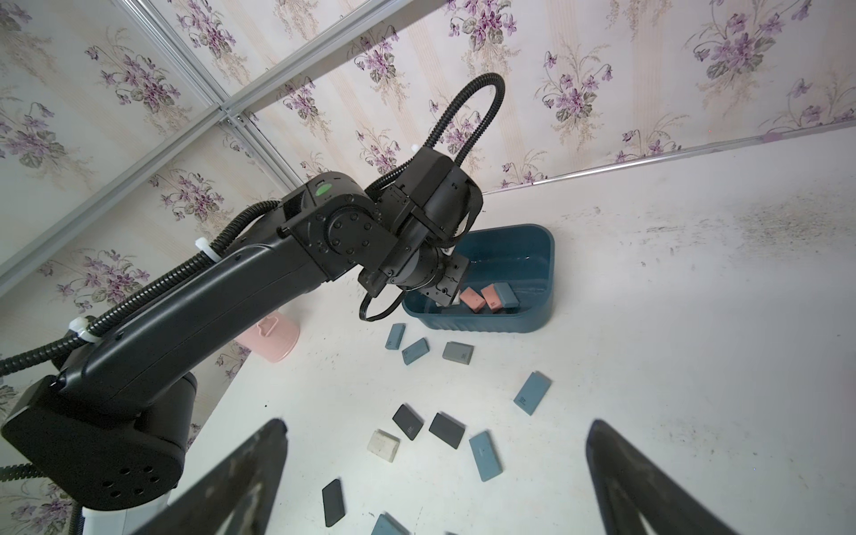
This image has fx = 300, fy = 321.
For someone standing across from the camera and looking straight back at it, is the dark eraser near [334, 504] to the left or right of the blue eraser near [536, 385]? Answer: right
If the robot exchanged the positions of the blue eraser near [536, 385] and the dark eraser near [334, 504], would the dark eraser near [334, 504] appear on the right or left of the blue eraser near [536, 385]? Answer: right
